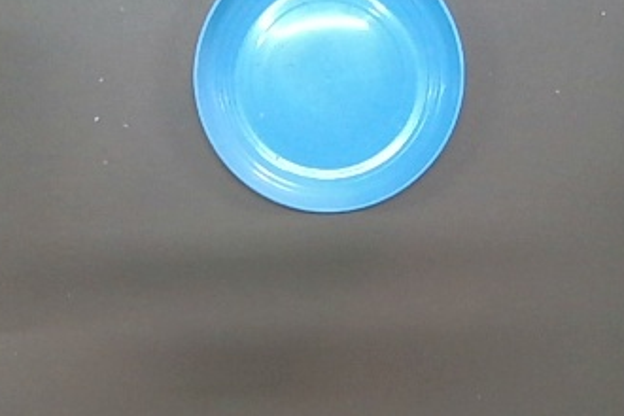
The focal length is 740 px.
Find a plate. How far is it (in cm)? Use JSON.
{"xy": [331, 52], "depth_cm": 55.4}
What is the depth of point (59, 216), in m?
0.583
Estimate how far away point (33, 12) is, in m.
0.555
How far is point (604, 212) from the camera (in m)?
0.584
